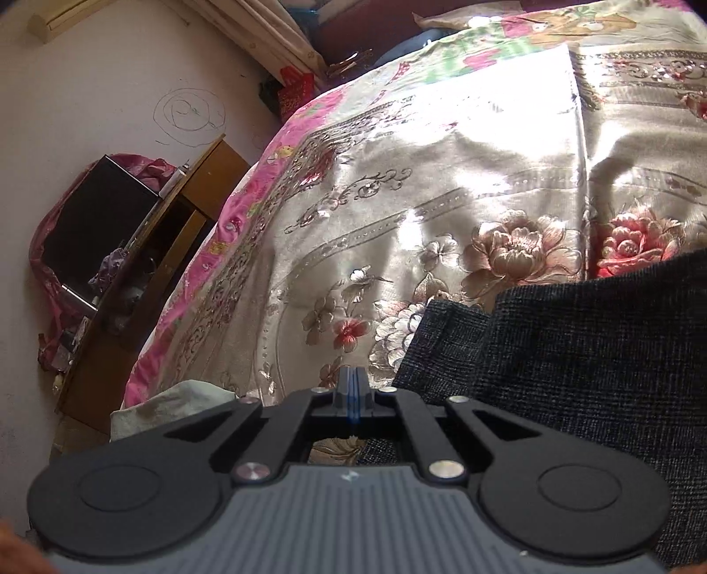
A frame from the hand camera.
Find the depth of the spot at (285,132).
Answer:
About 39.1 inches from the camera.
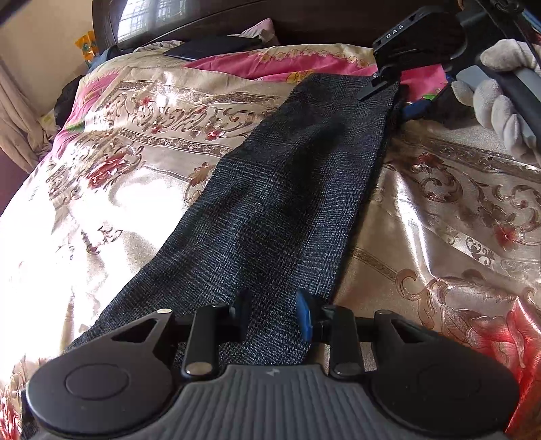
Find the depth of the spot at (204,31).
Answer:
About 22.5 inches from the camera.
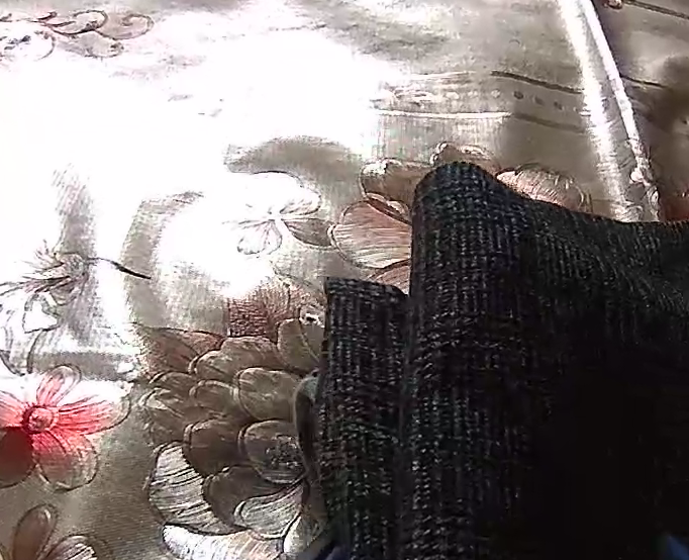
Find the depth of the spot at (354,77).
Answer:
About 13.3 inches from the camera.
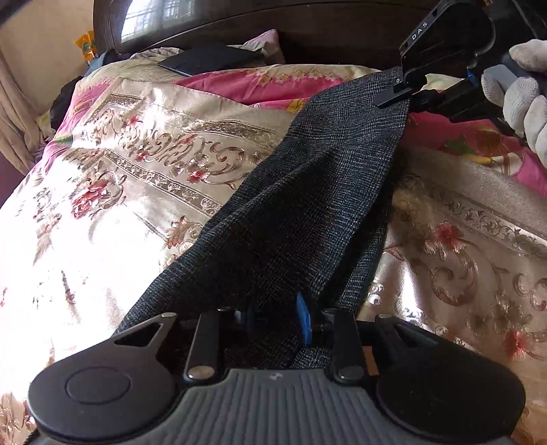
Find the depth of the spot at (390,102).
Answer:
About 7.5 inches from the camera.
